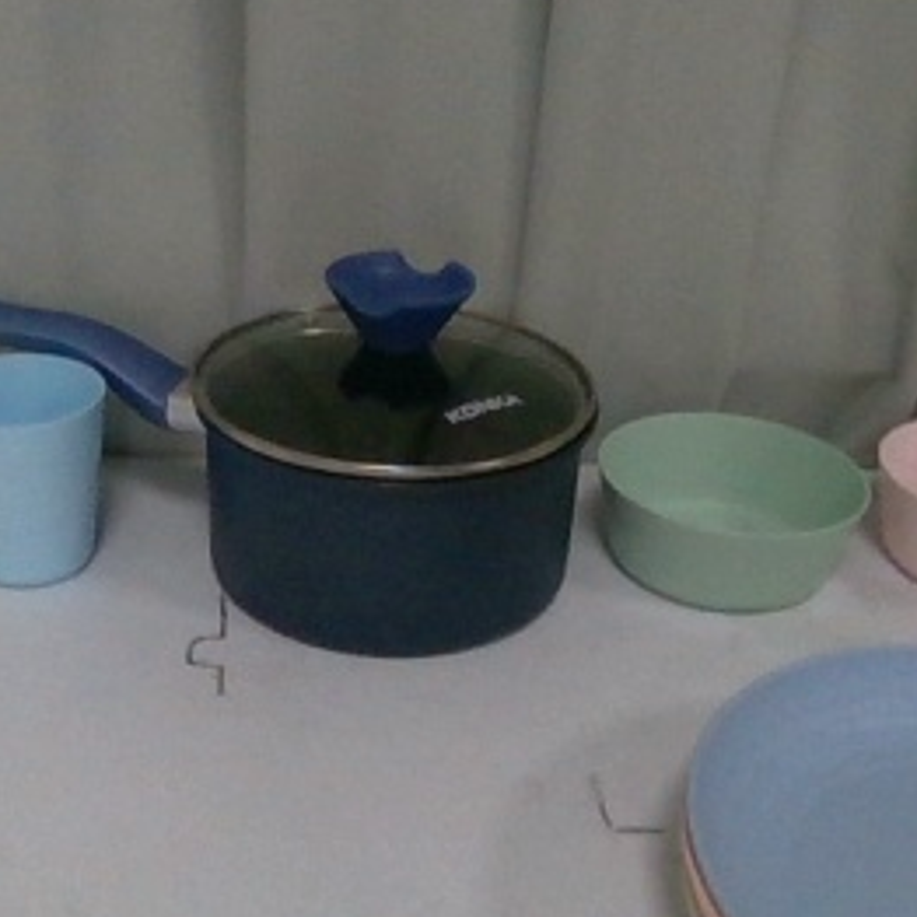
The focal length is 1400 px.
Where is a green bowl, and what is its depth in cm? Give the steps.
Pixel: (698, 533)
Edge pixels: (603, 512), (862, 512)
Apparent size = 862 - 603 = 259 px
Real size ≈ 11.1 cm
Distance from the camera = focal length × real size / apparent size = 1400 × 11.1 / 259 = 60.0 cm
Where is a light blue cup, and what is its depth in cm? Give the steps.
Pixel: (12, 414)
Edge pixels: (14, 355), (14, 586)
Apparent size = 586 - 355 = 231 px
Real size ≈ 10.2 cm
Distance from the camera = focal length × real size / apparent size = 1400 × 10.2 / 231 = 61.8 cm
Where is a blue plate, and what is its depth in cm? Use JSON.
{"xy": [883, 796], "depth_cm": 48.0}
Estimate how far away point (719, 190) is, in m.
0.61
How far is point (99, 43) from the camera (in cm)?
57.9
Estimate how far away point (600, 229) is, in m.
0.63
